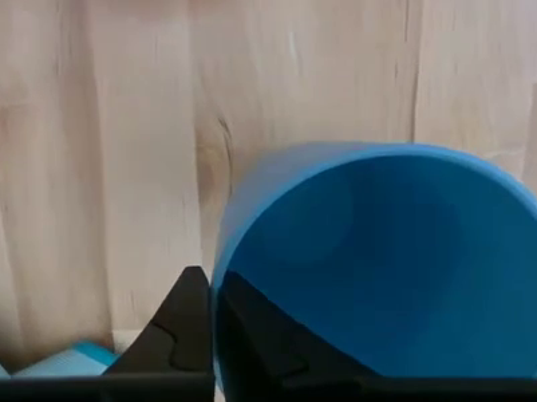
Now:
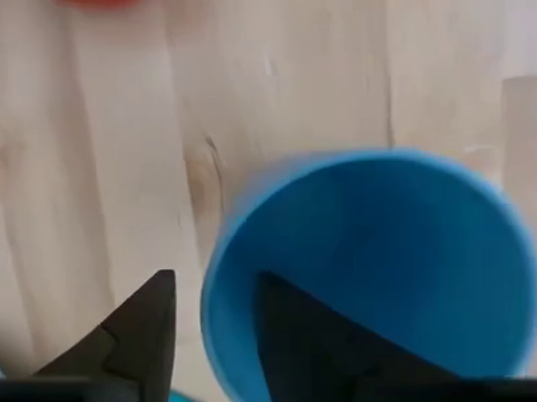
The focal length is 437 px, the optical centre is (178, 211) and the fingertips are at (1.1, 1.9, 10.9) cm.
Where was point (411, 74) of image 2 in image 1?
[441, 68]
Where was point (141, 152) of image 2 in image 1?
[148, 127]
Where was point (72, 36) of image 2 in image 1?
out of view
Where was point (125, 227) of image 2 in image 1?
[124, 205]
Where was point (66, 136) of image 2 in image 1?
[70, 102]
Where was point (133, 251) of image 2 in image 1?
[131, 231]
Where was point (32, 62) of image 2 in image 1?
[37, 14]
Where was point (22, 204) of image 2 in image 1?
[17, 172]
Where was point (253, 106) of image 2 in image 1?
[273, 88]
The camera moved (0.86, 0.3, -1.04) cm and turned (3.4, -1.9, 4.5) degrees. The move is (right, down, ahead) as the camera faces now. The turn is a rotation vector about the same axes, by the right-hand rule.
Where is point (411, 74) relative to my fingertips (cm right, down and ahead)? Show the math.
In image 1: (441, 68)
Lens distortion: small
Without the rotation = (441, 68) rotated by (-3.4, 1.9, -4.5) degrees = (445, 73)
Shift in x = 445 - 411 = 34 px
Pixels from centre = 445 - 178 = 267 px
Depth = (focal length · move right - pixels from centre · move ahead) / shift = (437 · 0.86 - 267 · (-1.04)) / 34 = (375.82 - (-277.68)) / 34 = 653.5 / 34 = 19.2 cm
Right of the camera ≈ 10.4 cm
Down from the camera ≈ -6.1 cm
From the fingertips = (right, down, depth) - fingertips = (10.4, -6.1, 19.2) - (1.1, 1.9, 10.9) = (9.3, -8.0, 8.3) cm
Between the fingers? no
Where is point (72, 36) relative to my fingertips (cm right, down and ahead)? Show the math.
In image 1: out of view, so can't triangulate
Depth by eye ≈ 19.2 cm
Right of the camera = (x - centre x) · depth / focal length = (72 - 178) · 19.2 / 437 = -4.7 cm
Down from the camera = (y - centre y) · depth / focal length = (36 - 211) · 19.2 / 437 = -7.7 cm
From the fingertips = (right, down, depth) - fingertips = (-4.7, -7.7, 19.2) - (1.1, 1.9, 10.9) = (-5.8, -9.6, 8.3) cm
Between the fingers? no
